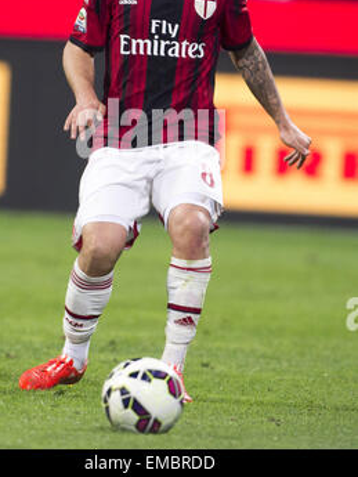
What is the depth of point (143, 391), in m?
9.484
